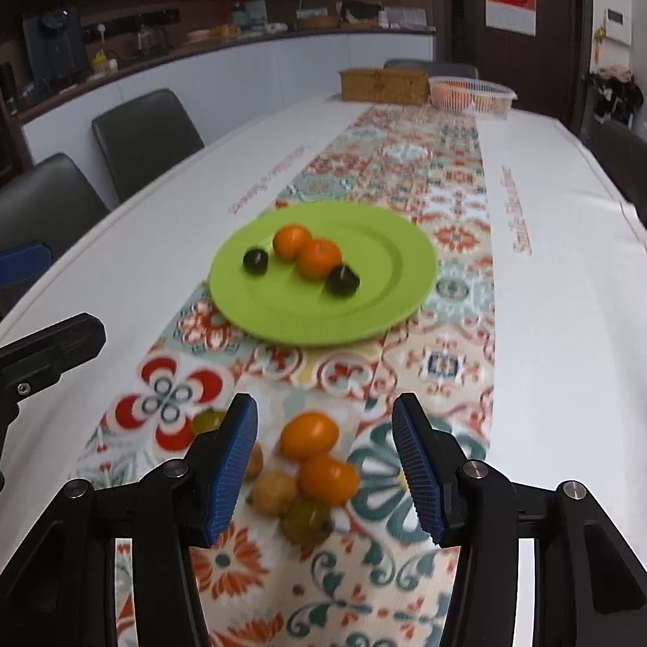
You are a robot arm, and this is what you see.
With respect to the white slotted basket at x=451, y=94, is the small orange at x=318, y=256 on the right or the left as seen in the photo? left
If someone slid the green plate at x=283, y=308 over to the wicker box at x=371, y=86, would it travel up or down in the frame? up
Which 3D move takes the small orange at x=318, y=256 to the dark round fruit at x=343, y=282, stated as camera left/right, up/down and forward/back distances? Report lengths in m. right: 0.022 metres / down: 0.024 metres / back: 0.013 metres
